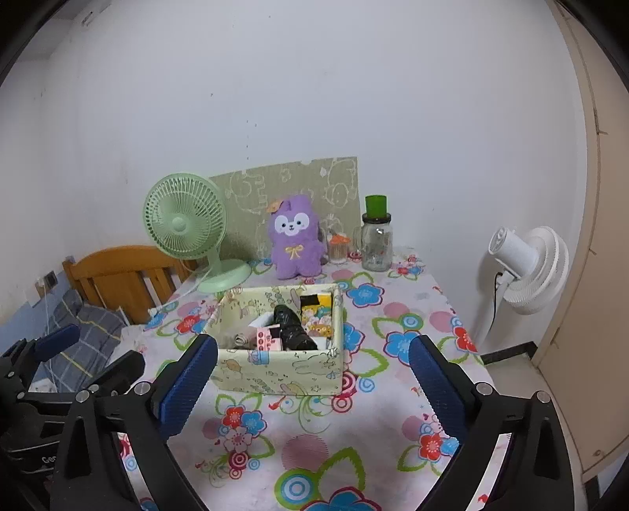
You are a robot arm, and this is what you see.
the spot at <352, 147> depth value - 59.4 centimeters.
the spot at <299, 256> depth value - 60.1 centimeters.
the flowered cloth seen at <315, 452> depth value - 23.4 centimeters.
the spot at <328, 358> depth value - 26.6 centimeters.
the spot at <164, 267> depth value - 75.8 centimeters.
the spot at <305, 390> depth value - 30.0 centimeters.
